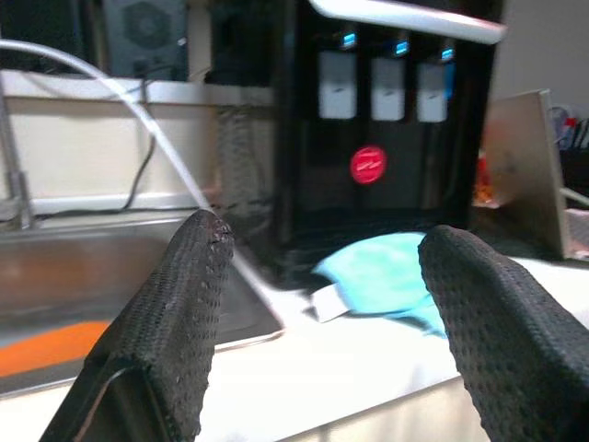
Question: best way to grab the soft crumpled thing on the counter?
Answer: Pinch a raised fold and lift gently.

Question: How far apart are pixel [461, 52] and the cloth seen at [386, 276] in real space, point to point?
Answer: around 266 millimeters

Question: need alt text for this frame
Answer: Wrist camera view of a gripper over a white counter, with a sink on the left and a black dispenser-like machine behind.

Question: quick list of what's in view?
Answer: A metal sink with something orange in it, a black machine with three levers, a light blue cloth, a white counter, a laptop-like panel and two dark textured gripper fingers.

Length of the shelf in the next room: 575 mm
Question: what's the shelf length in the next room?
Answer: The shelf in the next room is 575 mm long.

